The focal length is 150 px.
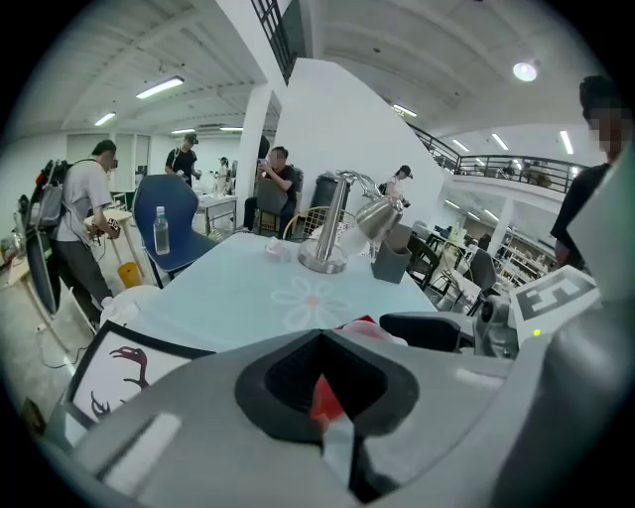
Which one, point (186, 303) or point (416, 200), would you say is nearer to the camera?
point (186, 303)

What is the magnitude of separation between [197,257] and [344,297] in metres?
0.783

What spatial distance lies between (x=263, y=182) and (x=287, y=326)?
1.735 m

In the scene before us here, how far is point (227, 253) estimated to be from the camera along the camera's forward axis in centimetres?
36.0

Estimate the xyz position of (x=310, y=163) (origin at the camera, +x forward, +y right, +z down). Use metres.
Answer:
(2.607, -0.172, -1.770)

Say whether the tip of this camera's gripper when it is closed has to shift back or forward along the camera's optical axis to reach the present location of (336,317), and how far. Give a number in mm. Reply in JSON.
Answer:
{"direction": "forward", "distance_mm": 153}

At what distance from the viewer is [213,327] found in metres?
0.183

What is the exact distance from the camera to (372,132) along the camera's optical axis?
92.94 inches

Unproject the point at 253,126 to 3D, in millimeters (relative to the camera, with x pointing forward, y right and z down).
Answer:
(1696, -963, -1898)

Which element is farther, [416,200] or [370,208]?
[416,200]

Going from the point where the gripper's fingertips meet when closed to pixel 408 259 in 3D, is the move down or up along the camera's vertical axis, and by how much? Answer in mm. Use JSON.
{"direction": "up", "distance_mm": 42}

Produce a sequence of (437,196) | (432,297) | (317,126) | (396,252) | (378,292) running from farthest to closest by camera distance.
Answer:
(437,196), (317,126), (432,297), (396,252), (378,292)

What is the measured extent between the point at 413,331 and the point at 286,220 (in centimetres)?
175.9

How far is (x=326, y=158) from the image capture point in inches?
101.55

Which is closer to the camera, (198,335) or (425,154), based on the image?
(198,335)

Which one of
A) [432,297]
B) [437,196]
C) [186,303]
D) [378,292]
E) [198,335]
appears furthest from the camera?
[437,196]

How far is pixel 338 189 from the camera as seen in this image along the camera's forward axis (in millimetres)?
347

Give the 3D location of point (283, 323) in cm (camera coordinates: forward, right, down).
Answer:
(22.5, -5.8, 11.1)

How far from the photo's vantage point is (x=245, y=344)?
177 mm

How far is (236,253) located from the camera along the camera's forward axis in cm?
37.0

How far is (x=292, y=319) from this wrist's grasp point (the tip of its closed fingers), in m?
0.148

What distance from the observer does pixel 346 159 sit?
259.1cm

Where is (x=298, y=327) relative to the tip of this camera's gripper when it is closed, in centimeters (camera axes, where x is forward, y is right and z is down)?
(11.5, -4.1, 6.3)

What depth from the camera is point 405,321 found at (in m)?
0.152

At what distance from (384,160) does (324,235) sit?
3164 mm

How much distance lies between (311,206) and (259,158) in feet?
3.961

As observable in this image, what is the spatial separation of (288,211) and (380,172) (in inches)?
88.02
